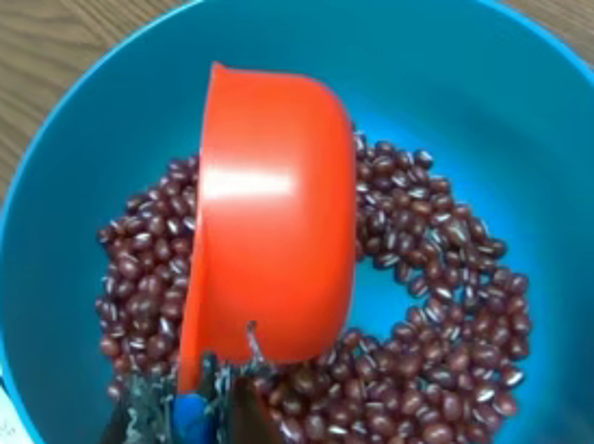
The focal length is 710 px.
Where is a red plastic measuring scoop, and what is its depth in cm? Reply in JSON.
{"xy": [276, 170], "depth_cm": 12.7}
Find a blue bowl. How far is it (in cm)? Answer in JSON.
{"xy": [456, 79], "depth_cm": 22.1}
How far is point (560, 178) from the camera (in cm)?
19.6
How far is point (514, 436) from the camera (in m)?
0.18
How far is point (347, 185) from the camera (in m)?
0.13
